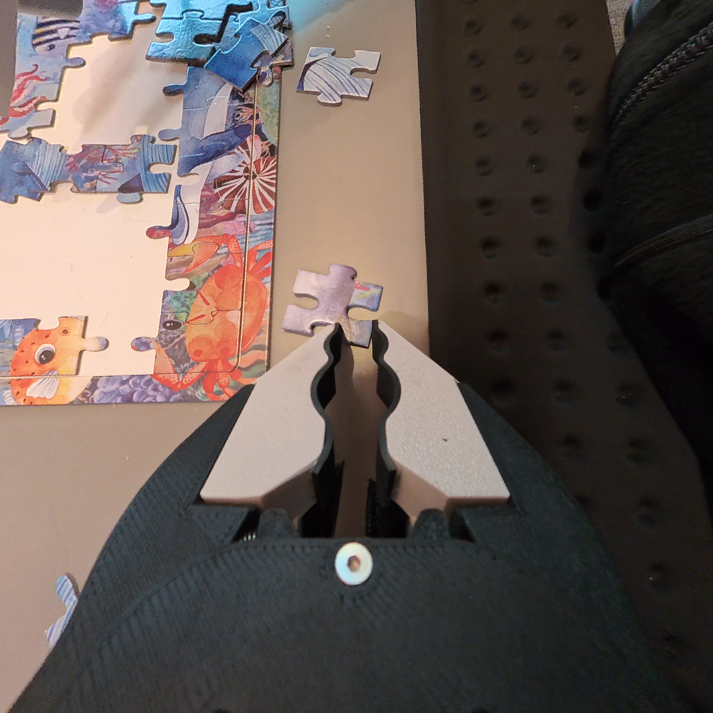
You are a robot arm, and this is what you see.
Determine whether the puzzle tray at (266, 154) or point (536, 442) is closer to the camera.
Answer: Point (536, 442)
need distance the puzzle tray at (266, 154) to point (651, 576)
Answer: 266 millimetres
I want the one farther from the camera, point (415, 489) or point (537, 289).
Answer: Point (537, 289)
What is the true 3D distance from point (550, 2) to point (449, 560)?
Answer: 260 millimetres
